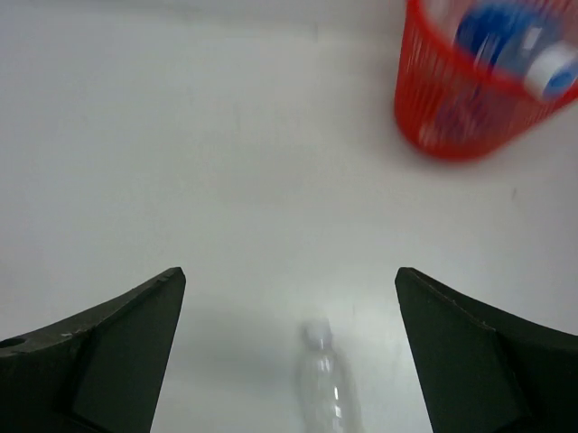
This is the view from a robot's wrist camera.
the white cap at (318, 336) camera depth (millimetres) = 463
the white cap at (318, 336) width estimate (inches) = 1.4
